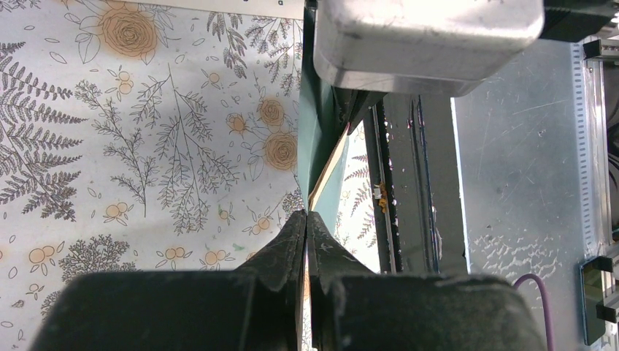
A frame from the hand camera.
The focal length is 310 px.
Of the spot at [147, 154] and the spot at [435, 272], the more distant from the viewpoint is the spot at [435, 272].
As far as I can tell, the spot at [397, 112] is 40 centimeters from the camera.
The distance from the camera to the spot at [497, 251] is 49 centimeters.
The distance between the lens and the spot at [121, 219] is 27 centimeters.
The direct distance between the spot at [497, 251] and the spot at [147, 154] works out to 51 centimeters.
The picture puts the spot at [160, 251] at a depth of 28 centimeters.
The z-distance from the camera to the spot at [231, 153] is 31 centimeters.
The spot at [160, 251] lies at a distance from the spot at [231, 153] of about 11 centimeters.
